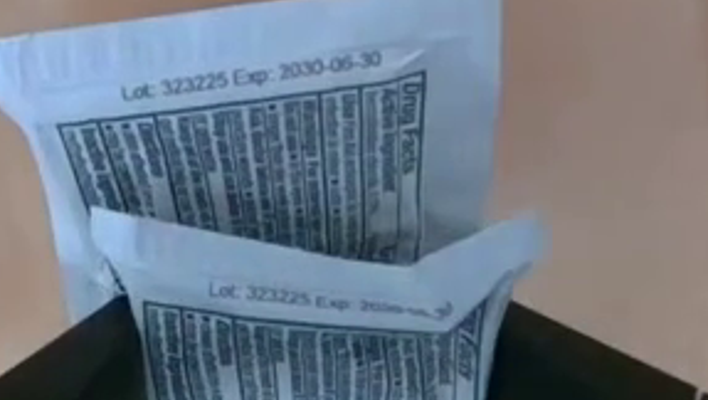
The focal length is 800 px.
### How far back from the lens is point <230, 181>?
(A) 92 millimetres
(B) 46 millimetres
A

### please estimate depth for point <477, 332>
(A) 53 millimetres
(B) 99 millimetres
B

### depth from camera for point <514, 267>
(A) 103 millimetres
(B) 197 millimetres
A

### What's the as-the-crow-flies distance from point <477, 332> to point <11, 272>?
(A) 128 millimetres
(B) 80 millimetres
B

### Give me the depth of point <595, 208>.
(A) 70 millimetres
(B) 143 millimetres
B

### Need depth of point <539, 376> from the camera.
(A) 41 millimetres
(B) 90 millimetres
B

